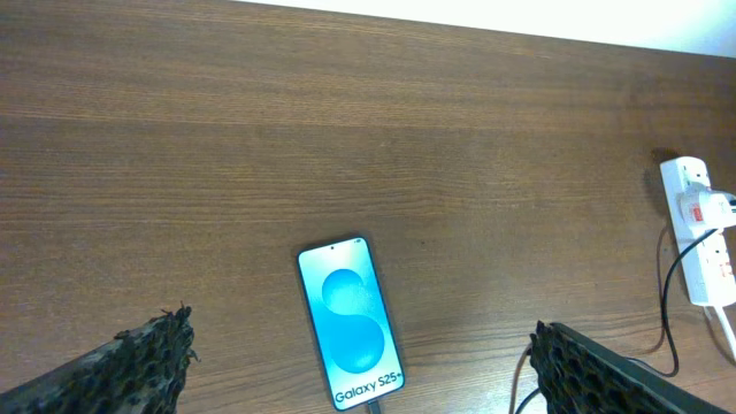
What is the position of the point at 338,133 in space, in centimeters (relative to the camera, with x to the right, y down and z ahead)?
(-3.3, -8.3, 41.9)

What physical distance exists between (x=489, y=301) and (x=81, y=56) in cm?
49.5

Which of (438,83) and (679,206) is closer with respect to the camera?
(438,83)

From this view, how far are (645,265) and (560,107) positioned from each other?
244mm

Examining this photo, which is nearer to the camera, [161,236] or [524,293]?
[161,236]

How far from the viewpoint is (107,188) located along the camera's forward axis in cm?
34.5

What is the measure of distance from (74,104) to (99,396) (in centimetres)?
38.7

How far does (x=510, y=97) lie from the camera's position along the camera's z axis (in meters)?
0.496

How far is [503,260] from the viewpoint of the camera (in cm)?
44.3

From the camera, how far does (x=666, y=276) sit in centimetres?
50.7

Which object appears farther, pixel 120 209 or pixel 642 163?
pixel 642 163

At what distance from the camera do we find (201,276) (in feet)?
1.154

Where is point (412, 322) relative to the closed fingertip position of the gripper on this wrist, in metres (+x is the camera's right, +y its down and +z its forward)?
(0.047, 0.088, 0.302)

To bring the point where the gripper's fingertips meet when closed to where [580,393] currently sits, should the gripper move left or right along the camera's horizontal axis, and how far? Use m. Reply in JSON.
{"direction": "right", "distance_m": 0.043}

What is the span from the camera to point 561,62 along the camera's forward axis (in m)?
0.535

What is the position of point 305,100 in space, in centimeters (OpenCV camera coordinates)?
(-7.0, -11.9, 41.6)

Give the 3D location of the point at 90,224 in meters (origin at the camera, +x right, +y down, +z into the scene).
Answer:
(-0.253, 0.015, 0.336)

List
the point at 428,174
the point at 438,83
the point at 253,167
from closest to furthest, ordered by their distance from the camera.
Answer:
the point at 253,167
the point at 428,174
the point at 438,83

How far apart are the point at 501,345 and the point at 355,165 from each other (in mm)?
262

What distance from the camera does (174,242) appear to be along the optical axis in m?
0.351

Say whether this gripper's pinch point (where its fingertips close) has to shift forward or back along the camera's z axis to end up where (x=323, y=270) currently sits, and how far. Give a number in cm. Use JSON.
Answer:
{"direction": "forward", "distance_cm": 28.0}

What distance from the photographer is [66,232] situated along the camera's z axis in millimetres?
329

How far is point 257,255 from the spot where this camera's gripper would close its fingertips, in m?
0.295

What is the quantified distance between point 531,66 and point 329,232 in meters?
0.371

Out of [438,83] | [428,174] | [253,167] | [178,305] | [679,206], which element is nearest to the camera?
[178,305]

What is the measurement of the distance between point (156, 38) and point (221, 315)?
292mm

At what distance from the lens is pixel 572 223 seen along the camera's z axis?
1.580ft
